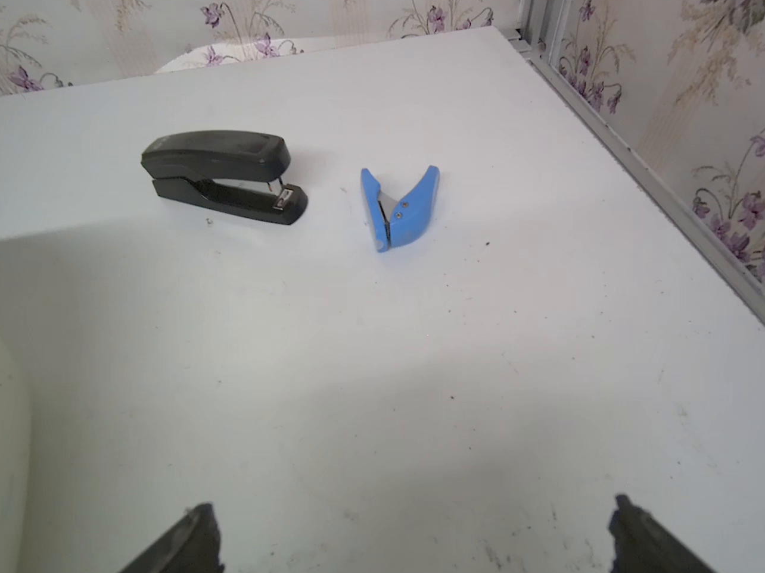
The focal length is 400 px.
[request] left/right distance from the fingertips to the blue clip
[mm]
[reply] My estimate is 6 millimetres left.
[request] left/right distance from the fingertips to the black stapler @ (220, 171)
[mm]
[reply] My estimate is 117 millimetres left.
[request] How far must the end effector move forward until its tips are level with the black stapler @ (220, 171), in mm?
[reply] Approx. 192 millimetres.
[request] how far forward along the tool axis is the blue clip relative to the finger tips
[mm]
[reply] Estimated 172 millimetres.
